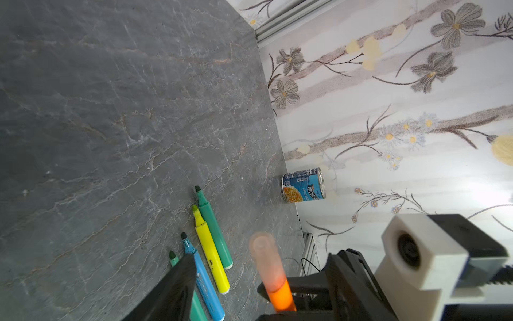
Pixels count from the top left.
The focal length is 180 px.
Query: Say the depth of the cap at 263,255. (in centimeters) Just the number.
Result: 10.3
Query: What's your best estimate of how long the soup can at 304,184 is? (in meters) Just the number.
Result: 0.116
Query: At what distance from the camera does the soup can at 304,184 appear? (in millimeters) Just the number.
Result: 491
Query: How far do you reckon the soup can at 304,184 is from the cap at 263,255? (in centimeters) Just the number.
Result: 40.5
